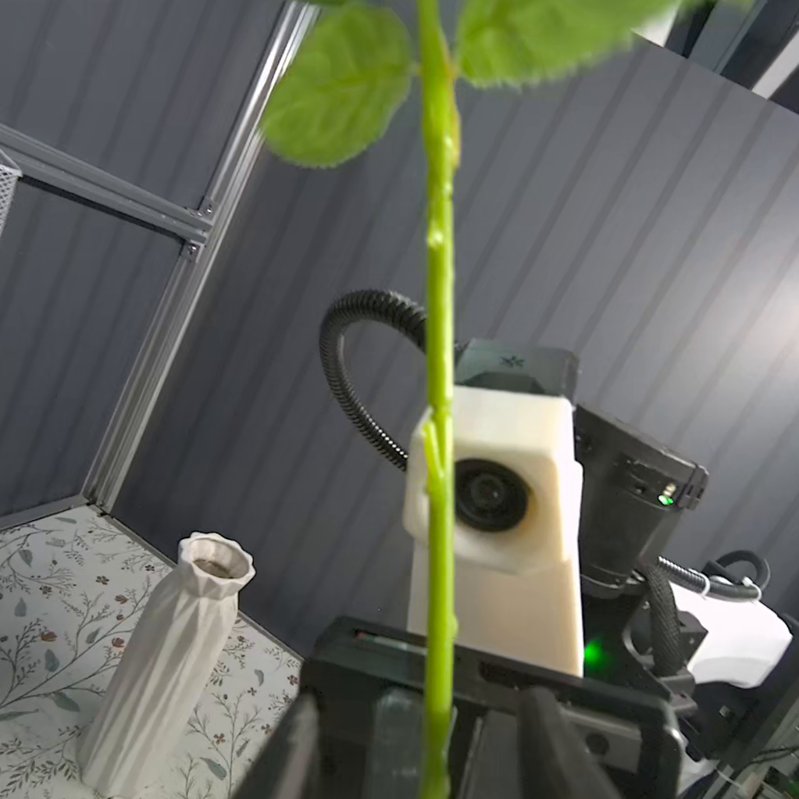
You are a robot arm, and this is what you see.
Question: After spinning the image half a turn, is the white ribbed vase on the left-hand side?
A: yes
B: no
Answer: B: no

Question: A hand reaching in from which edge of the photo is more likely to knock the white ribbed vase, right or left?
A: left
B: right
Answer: A: left

